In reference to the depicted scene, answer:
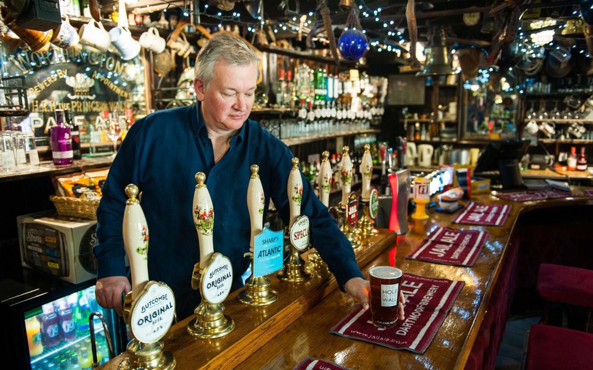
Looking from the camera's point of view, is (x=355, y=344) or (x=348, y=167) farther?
(x=348, y=167)

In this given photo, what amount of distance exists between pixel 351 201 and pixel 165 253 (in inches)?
31.9

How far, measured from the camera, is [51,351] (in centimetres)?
244

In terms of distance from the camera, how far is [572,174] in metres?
6.02

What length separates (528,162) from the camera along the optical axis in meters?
6.61

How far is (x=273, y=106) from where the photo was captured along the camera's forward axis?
4414 millimetres

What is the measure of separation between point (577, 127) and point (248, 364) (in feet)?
22.0

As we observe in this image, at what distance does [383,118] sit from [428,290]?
21.0 feet

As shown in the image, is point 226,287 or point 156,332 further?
point 226,287

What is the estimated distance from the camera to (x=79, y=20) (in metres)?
2.73

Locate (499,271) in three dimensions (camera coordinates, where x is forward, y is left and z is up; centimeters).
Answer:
(201, -89, -38)

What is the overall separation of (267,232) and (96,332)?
1.88 m

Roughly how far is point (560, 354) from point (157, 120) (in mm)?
1779

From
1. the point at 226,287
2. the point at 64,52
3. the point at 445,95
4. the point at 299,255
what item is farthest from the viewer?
the point at 445,95

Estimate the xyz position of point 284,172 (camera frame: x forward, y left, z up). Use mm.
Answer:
(1787, 48, 49)

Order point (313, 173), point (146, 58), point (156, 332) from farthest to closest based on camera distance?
1. point (313, 173)
2. point (146, 58)
3. point (156, 332)

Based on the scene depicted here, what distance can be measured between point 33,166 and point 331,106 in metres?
3.88

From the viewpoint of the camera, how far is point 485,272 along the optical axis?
192cm

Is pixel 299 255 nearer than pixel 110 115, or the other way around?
pixel 299 255

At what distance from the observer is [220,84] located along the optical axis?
1514 mm

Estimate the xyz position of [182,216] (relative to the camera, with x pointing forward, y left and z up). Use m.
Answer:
(1.70, 0.43, -0.12)

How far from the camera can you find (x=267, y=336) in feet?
4.32

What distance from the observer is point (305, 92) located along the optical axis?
510 cm
